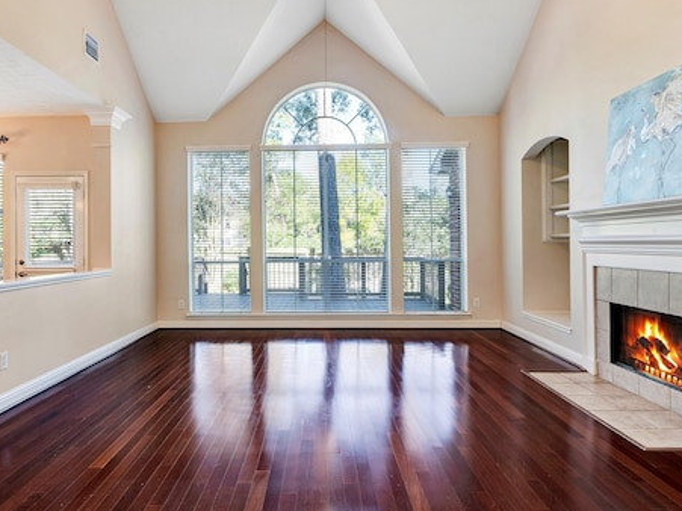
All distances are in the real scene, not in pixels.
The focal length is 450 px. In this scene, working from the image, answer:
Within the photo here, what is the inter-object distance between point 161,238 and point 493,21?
193 inches

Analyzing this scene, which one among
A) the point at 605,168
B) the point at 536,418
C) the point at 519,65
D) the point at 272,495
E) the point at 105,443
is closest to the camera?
the point at 272,495

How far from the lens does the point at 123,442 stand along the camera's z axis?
8.93 ft

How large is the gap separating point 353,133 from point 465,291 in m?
2.65

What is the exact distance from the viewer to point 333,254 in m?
6.32

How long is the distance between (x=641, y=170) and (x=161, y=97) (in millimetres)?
5244

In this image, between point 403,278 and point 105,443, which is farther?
point 403,278

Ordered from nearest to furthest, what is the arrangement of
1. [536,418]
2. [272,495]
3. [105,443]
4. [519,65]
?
[272,495] < [105,443] < [536,418] < [519,65]

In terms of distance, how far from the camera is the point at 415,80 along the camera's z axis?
5.95 meters

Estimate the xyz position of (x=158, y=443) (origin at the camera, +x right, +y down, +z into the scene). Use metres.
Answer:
(-1.12, 1.14, 2.71)

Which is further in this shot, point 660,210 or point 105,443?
point 660,210

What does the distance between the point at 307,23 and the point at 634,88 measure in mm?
3865

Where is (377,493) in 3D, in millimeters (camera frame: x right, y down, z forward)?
(163, 1142, 2254)

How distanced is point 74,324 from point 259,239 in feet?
8.73

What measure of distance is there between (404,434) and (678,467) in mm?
1419

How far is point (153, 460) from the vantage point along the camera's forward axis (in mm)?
2510

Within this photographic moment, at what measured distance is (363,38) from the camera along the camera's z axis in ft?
19.3

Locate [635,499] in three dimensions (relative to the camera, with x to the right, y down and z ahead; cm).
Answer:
(137, 114, 231)

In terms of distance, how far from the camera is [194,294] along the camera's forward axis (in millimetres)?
6248

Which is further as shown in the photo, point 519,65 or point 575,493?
point 519,65

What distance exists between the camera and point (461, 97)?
6.02 m

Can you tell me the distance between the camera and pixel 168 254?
6.15 meters

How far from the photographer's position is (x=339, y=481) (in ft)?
7.72
